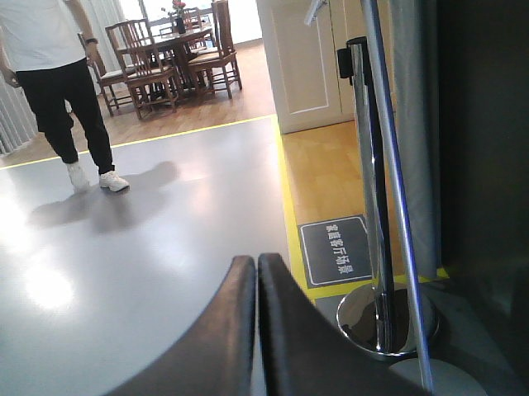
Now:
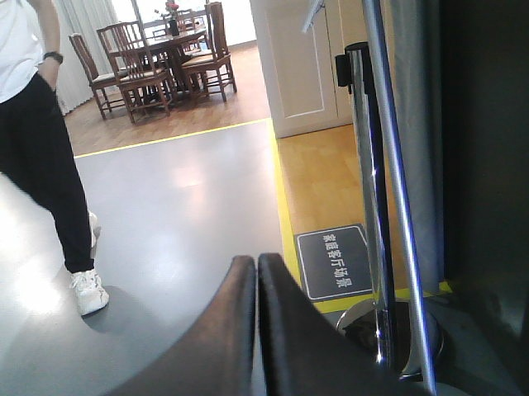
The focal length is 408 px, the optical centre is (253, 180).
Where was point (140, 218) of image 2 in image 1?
[149, 209]
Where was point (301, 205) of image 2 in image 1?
[304, 197]
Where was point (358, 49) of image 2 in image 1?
[358, 43]
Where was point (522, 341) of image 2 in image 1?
[513, 321]
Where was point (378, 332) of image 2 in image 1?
[377, 313]
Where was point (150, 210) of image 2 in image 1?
[157, 202]
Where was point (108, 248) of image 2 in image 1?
[118, 238]
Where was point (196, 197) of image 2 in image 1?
[202, 190]
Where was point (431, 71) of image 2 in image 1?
[429, 65]
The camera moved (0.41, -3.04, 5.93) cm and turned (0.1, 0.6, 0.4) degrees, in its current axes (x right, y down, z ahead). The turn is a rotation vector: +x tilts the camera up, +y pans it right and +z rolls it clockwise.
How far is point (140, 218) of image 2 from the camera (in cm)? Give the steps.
In image 1: (149, 209)
Lens distortion: small
Corrected for the turn = (149, 209) rotated by (-0.1, -0.6, -0.4) degrees = (145, 211)
Disparity in y = 211 − 218 = -7 px, too small to triangulate
Estimated depth ≈ 219.1 cm
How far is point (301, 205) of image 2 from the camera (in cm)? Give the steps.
In image 1: (304, 197)
Lens distortion: small
Corrected for the turn = (304, 197) rotated by (-0.1, -0.6, -0.4) degrees = (300, 197)
Disparity in y = 197 − 205 = -8 px, too small to triangulate
Estimated depth ≈ 196.8 cm
